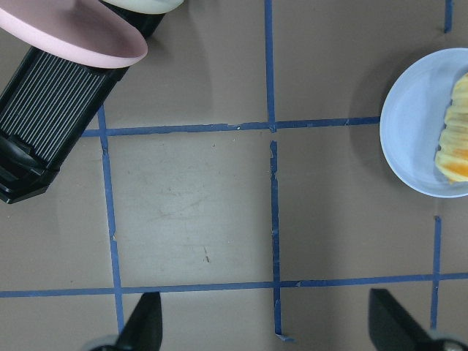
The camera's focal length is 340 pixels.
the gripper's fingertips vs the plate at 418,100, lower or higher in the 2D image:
lower
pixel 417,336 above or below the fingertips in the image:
below
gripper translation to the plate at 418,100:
right: 0.240 m / up: 0.128 m / forward: 0.331 m
